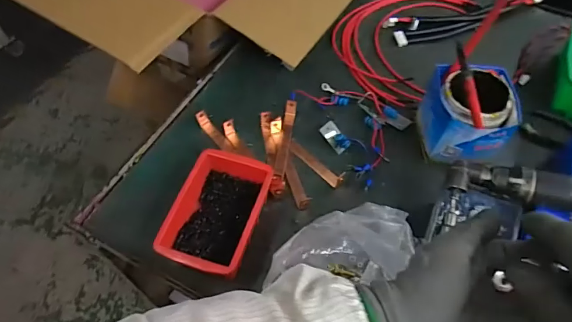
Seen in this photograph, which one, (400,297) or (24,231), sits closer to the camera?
(400,297)

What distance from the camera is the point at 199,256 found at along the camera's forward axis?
0.475 meters

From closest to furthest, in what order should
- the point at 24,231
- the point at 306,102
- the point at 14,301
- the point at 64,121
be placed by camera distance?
the point at 306,102 < the point at 14,301 < the point at 24,231 < the point at 64,121

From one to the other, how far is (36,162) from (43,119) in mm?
171

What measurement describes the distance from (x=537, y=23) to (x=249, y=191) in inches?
24.10

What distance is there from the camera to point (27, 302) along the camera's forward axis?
1.135m

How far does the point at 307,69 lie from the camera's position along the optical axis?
651 millimetres

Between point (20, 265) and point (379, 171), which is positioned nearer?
point (379, 171)

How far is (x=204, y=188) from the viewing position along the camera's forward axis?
528 millimetres

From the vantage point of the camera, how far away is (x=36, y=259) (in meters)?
1.269

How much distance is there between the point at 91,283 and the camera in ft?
3.894

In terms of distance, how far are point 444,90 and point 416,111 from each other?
0.098 metres

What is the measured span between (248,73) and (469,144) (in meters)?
0.368

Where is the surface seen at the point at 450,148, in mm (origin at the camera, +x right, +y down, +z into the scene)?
(216, -16, 529)

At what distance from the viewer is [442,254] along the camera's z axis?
1.013 ft

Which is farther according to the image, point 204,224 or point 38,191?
point 38,191

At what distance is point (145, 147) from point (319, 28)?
341mm

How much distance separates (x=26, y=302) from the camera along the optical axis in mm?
1137

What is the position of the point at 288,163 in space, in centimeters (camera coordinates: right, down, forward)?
(0.4, 0.3, 56.5)

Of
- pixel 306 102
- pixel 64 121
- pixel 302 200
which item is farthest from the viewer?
pixel 64 121

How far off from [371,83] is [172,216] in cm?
37.3

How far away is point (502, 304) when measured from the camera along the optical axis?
0.326m

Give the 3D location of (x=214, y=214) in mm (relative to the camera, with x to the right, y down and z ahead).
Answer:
(-91, 69, 515)
